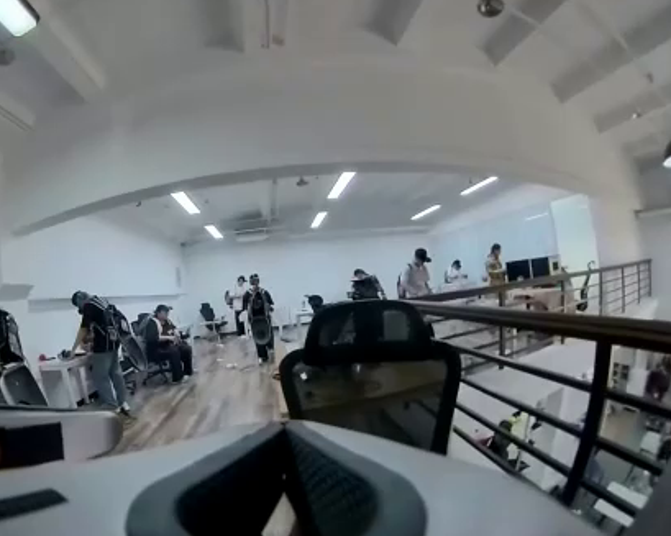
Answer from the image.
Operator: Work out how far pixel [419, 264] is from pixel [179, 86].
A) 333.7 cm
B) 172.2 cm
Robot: A
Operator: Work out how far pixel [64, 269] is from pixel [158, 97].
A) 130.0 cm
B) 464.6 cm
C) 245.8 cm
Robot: C
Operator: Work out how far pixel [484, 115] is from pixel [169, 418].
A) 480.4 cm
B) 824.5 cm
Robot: A
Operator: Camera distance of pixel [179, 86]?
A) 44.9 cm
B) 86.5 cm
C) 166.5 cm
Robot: C
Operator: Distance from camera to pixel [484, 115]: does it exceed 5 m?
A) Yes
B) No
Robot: B
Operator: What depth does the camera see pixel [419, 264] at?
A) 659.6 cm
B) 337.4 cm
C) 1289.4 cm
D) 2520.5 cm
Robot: B
